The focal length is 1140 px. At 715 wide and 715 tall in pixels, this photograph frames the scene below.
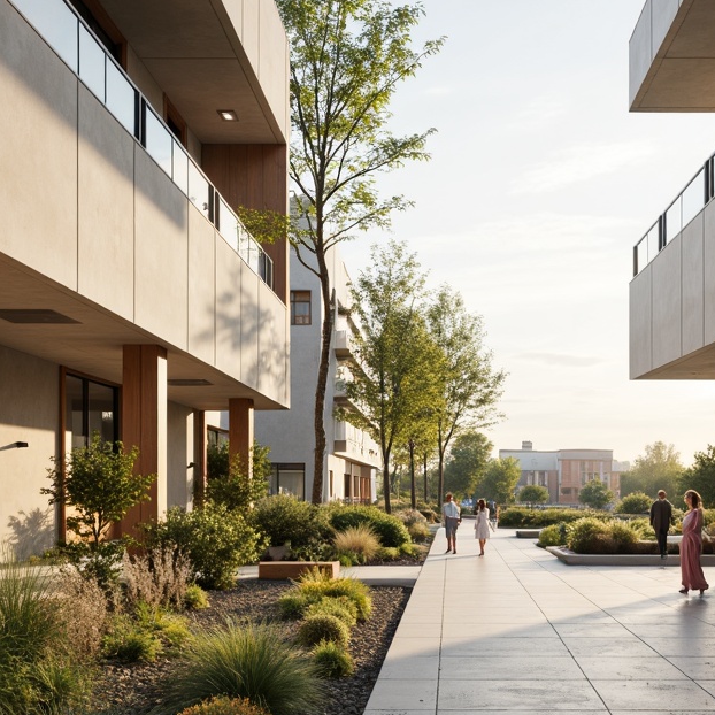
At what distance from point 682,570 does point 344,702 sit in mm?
11450

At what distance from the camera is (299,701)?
30.4 ft

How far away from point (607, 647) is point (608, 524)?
17112 mm

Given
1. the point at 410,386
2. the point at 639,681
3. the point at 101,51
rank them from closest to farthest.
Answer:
the point at 639,681
the point at 101,51
the point at 410,386

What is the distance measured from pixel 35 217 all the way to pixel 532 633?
8.18m

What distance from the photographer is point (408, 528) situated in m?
41.2

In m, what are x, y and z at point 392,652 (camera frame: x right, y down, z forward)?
(0.41, 3.34, 13.27)

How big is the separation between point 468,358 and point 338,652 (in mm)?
46564

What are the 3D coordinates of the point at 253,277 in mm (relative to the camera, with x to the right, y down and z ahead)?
(-2268, -1758, 25019)

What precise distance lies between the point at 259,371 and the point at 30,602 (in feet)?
55.1

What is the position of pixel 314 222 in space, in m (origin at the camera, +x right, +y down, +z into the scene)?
(-1.33, -4.18, 35.15)

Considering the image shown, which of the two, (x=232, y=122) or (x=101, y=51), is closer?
(x=101, y=51)

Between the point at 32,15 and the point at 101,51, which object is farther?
the point at 101,51

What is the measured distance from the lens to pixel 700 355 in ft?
70.1

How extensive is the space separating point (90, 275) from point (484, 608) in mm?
8417

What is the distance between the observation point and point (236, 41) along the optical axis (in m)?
20.3

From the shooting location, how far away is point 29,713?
8449 millimetres

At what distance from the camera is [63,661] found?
30.8 feet

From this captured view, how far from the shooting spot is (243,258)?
945 inches

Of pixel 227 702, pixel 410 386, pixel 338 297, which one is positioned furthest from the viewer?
pixel 338 297

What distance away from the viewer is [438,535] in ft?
150

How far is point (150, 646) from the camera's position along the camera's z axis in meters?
11.6

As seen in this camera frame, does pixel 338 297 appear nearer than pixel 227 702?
No
